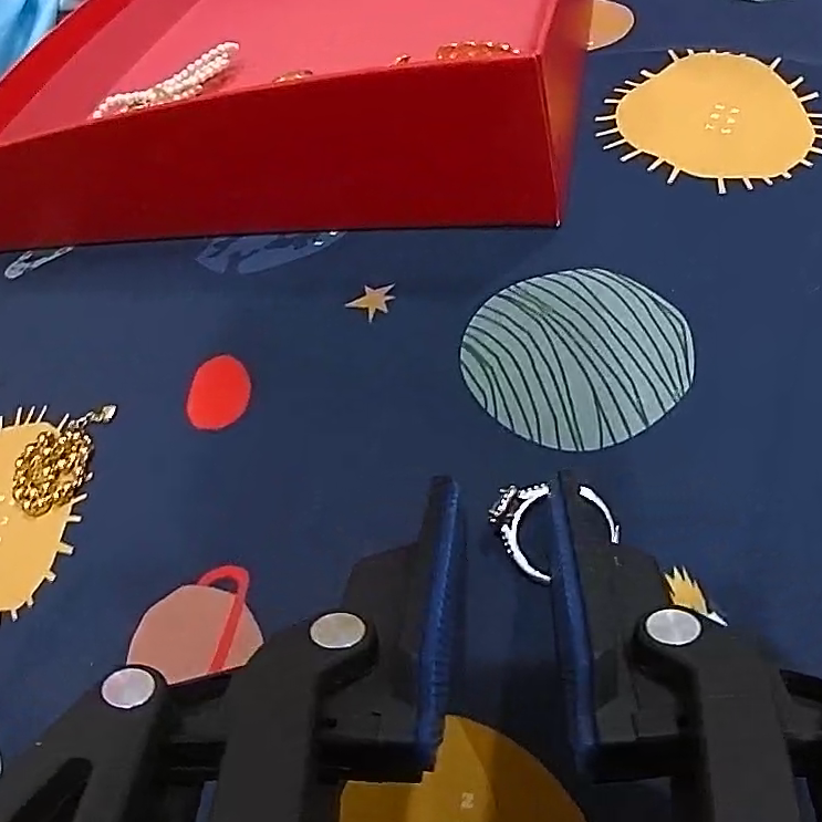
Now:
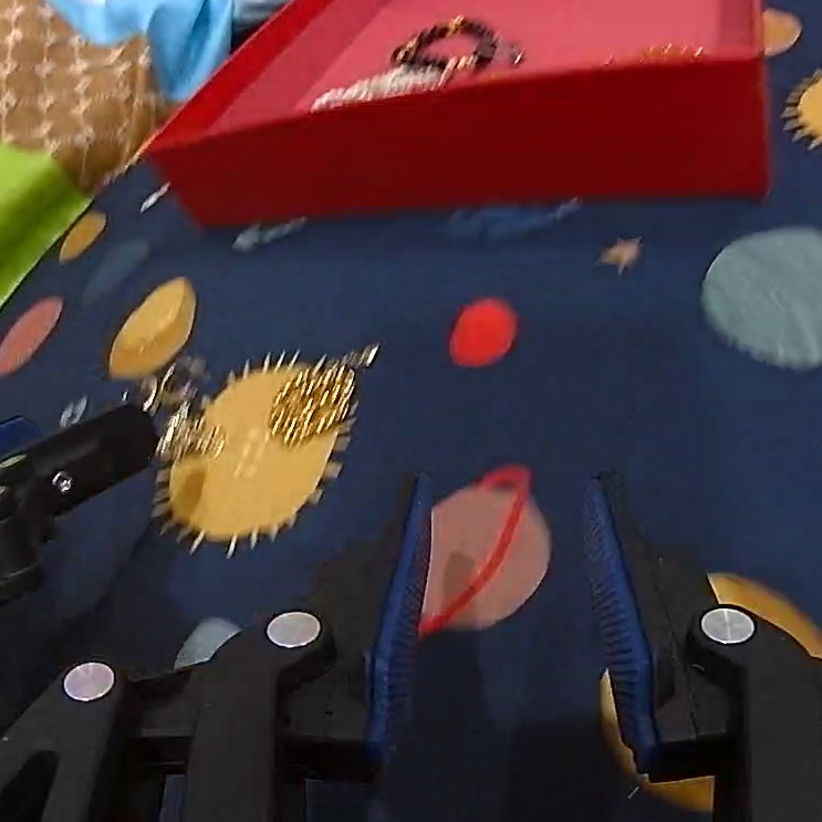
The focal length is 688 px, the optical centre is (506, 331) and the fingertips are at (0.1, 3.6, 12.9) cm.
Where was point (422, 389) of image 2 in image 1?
[154, 457]
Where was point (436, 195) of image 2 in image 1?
[211, 218]
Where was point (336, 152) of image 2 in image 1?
[115, 165]
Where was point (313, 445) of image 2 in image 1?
[51, 515]
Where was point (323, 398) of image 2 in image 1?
[62, 461]
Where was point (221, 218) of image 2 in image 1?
out of view
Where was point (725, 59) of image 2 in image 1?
[515, 58]
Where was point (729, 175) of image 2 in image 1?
[515, 197]
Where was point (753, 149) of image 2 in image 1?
[542, 167]
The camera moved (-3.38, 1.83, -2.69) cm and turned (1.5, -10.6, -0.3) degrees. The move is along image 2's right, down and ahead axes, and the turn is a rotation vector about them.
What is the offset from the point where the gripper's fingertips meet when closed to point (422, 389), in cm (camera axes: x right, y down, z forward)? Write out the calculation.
In image 1: (154, 457)
Lens distortion: too large to triangulate
Depth by eye ≈ 18.9 cm
Right of the camera = (x − centre x) × depth ÷ focal length = (422 − 506) × 18.9 ÷ 688 = -2.3 cm
Down from the camera = (y − centre y) × depth ÷ focal length = (389 − 331) × 18.9 ÷ 688 = 1.6 cm
Offset = (right, down, depth) − fingertips = (-2.3, 1.6, 18.9) − (0.1, 3.6, 12.9) = (-2.4, -2.0, 6.0) cm
Between the fingers? no
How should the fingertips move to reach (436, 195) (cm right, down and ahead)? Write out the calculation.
In image 1: (211, 218)
Lens distortion: too large to triangulate
Depth by eye ≈ 23.1 cm
Right of the camera = (x − centre x) × depth ÷ focal length = (436 − 506) × 23.1 ÷ 688 = -2.4 cm
Down from the camera = (y − centre y) × depth ÷ focal length = (195 − 331) × 23.1 ÷ 688 = -4.6 cm
Offset = (right, down, depth) − fingertips = (-2.4, -4.6, 23.1) − (0.1, 3.6, 12.9) = (-2.5, -8.2, 10.2) cm
Between the fingers? no
